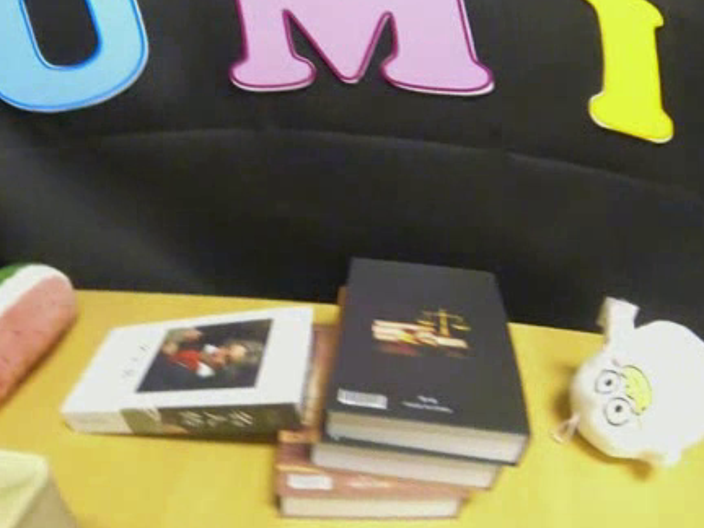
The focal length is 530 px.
In this photo, of pixel (255, 416) and pixel (181, 70), the one closer to the camera is pixel (255, 416).
